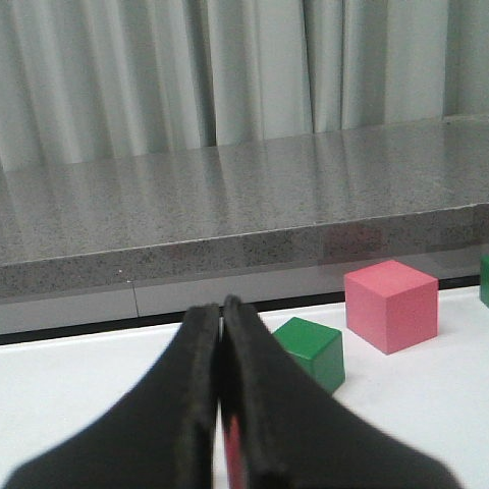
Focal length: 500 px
When the wrist drifts left in the image from above the green cube at x=315, y=345, is it going toward or away from the pink cube at x=392, y=297?
away from

If a push sent the pink cube at x=392, y=297 sliding toward the green cube at x=315, y=345, which direction would it head from the camera's viewpoint, right or left?
left

